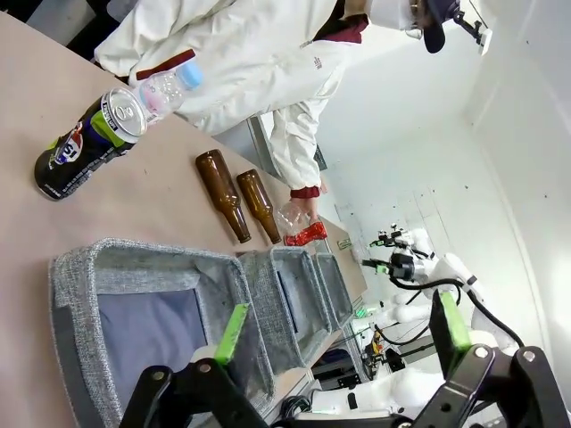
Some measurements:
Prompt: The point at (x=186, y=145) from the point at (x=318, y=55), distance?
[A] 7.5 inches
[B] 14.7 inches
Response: [B] 14.7 inches

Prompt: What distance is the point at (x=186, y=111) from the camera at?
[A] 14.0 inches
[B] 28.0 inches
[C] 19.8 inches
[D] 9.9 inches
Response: [B] 28.0 inches

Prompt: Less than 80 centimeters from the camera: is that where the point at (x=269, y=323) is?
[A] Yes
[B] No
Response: [A] Yes

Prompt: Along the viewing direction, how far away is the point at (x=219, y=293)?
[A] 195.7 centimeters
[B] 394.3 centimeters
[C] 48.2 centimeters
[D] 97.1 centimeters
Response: [C] 48.2 centimeters

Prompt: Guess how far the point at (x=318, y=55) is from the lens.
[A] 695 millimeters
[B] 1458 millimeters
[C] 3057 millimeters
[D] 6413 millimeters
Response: [A] 695 millimeters

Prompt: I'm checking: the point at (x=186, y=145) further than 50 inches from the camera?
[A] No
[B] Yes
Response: [A] No

